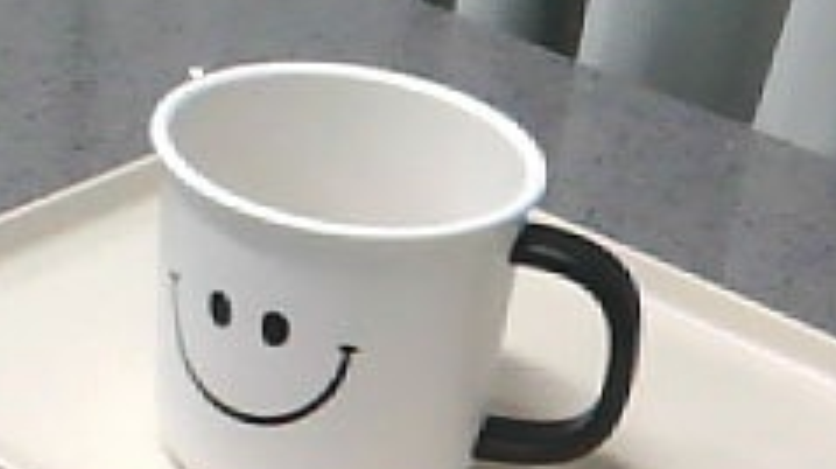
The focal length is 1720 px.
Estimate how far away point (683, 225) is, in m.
0.607
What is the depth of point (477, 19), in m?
0.753
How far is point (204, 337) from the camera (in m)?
0.401
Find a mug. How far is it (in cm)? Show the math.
Pixel: (355, 425)
Opposite edges: (159, 295), (635, 283)
Span in the image = sqrt((635 - 159)**2 + (295 - 283)**2) = 476 px
True span ~ 11.3 cm
Distance from the camera = focal length * true span / span in the image = 1720 * 11.3 / 476 = 40.8 cm
